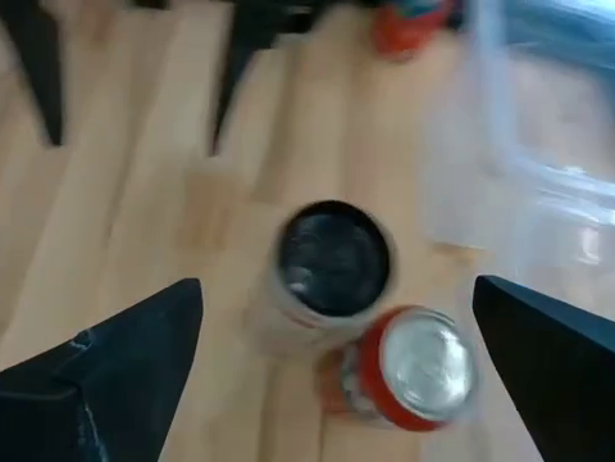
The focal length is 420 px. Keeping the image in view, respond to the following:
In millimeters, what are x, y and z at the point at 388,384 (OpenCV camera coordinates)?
(39, 74, 200)

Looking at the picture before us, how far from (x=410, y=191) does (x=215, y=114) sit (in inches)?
9.35

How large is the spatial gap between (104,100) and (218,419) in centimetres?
27.8

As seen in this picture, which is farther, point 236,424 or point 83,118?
point 83,118

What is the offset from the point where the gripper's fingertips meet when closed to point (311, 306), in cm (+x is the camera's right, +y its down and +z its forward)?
(-0.9, 1.3, 6.3)

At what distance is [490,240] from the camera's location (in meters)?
0.395

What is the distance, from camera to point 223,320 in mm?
312

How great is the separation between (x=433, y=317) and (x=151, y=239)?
217 millimetres

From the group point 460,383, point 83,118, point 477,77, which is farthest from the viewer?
point 477,77

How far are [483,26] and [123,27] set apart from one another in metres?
0.408

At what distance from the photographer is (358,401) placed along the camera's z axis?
22.6cm

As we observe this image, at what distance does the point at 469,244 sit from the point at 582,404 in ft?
1.094

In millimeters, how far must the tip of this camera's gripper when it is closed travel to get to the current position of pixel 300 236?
77

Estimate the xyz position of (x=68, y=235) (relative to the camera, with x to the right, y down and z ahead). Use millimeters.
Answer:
(-179, 3, 309)

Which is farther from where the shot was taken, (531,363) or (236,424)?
(236,424)

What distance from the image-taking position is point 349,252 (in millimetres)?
185

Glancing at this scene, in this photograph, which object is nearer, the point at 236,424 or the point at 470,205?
the point at 236,424

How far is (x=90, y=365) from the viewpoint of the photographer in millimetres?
63

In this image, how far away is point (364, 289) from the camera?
7.09 inches

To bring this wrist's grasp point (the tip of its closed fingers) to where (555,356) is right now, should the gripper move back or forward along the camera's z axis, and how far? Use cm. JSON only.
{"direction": "back", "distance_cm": 3.1}

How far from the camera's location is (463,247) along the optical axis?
0.385 metres

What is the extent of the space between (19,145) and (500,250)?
1.397 ft

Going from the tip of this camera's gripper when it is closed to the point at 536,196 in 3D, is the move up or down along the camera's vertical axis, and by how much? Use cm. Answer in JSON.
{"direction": "up", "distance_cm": 3.7}

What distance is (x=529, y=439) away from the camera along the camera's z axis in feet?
1.080

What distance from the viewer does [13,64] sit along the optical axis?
352mm

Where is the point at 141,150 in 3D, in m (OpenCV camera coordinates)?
(-0.140, -0.067, 0.349)

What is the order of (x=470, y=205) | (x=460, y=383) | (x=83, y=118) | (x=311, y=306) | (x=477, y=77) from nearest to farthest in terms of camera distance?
(x=311, y=306), (x=460, y=383), (x=83, y=118), (x=470, y=205), (x=477, y=77)
